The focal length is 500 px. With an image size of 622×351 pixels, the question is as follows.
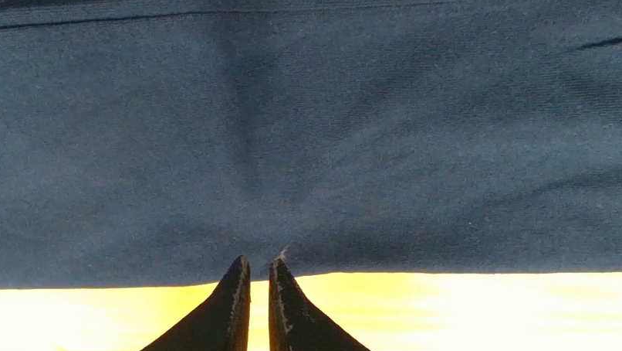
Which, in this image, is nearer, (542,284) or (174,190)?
(174,190)

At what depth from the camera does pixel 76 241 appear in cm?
17.2

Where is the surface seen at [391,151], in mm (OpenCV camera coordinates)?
(23, -7, 152)

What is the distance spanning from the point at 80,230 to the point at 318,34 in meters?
0.11

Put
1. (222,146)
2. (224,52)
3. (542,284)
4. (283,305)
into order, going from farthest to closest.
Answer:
1. (542,284)
2. (222,146)
3. (224,52)
4. (283,305)

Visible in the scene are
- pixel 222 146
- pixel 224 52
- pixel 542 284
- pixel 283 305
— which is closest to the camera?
pixel 283 305

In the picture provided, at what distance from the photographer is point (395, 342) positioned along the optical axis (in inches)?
9.28

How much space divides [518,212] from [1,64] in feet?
0.52

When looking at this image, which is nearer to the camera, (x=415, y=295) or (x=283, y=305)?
(x=283, y=305)

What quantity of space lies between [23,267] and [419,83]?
0.498 feet

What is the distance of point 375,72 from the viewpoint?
0.442 ft

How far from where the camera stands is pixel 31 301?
224mm

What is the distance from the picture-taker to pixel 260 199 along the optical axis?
164 mm

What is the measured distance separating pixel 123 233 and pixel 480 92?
0.12 m

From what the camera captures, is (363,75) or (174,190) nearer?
(363,75)

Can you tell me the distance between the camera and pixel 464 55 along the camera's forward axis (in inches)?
5.25

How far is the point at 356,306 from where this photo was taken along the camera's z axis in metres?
0.22

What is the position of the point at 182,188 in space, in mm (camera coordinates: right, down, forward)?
(-43, 4, 165)

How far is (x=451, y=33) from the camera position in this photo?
129mm

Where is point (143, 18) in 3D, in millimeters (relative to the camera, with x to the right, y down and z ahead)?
(-40, -37, 118)

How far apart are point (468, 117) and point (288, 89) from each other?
0.05 metres

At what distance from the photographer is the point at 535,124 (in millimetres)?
147

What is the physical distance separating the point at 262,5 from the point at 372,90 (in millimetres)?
38
